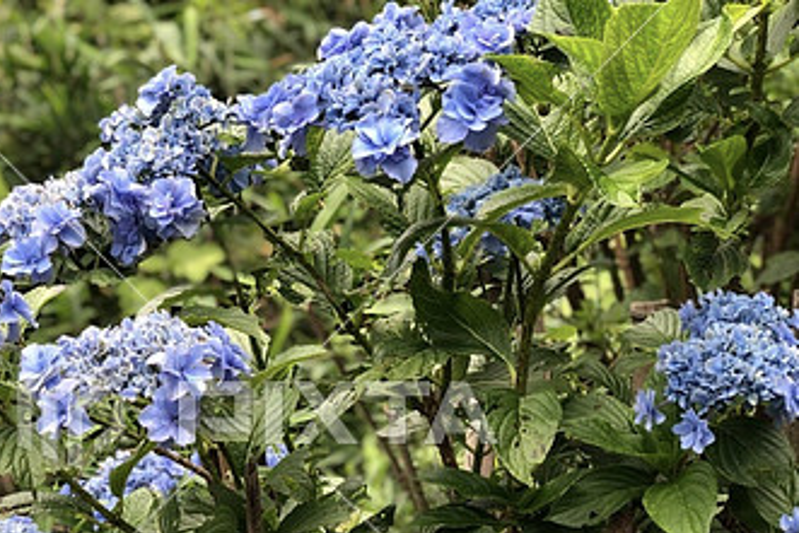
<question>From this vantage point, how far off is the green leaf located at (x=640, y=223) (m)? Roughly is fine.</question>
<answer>1.9 metres, roughly.</answer>
